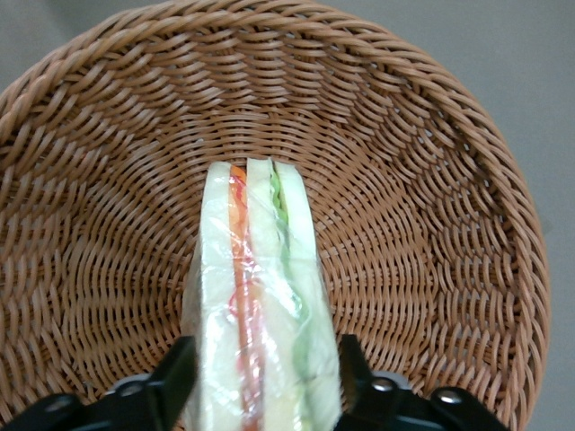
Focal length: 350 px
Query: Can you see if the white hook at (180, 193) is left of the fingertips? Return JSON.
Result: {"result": null}
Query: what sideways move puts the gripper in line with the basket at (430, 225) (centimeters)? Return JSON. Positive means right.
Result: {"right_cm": 9.7}
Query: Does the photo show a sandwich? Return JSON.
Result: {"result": true}
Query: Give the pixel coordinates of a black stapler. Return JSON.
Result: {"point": null}
